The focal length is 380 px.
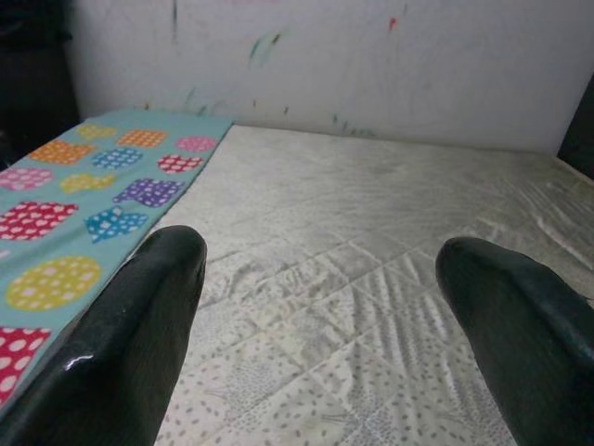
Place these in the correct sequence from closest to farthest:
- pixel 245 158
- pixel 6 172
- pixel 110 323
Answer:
pixel 110 323
pixel 6 172
pixel 245 158

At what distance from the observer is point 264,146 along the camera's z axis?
126.6 centimetres

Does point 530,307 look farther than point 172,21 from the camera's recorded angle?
No

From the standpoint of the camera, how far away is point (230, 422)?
0.454m

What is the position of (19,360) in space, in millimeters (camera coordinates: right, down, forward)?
(-375, 185, 502)

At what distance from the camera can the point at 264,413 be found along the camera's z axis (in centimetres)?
46.6

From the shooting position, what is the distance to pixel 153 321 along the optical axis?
69mm

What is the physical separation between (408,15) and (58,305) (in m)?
1.282

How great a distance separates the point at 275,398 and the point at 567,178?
122.8 centimetres

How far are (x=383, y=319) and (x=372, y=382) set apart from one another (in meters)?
0.126

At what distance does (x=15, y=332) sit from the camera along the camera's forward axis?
538mm

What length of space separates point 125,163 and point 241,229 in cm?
44.8

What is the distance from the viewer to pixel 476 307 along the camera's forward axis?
0.279 ft

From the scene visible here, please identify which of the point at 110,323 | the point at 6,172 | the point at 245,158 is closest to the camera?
the point at 110,323

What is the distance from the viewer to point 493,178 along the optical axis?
3.874 feet

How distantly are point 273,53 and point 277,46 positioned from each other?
2.5cm

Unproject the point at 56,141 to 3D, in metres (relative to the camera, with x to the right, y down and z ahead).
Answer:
(-0.720, -0.236, 1.107)

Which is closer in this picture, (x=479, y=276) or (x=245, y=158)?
(x=479, y=276)

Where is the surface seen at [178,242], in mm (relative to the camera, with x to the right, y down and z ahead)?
(-29, 5, 89)

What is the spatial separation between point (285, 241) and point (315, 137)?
69.3cm

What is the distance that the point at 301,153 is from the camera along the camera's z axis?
123.8 centimetres

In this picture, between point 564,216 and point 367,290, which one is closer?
point 367,290

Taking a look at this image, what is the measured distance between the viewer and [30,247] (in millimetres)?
700
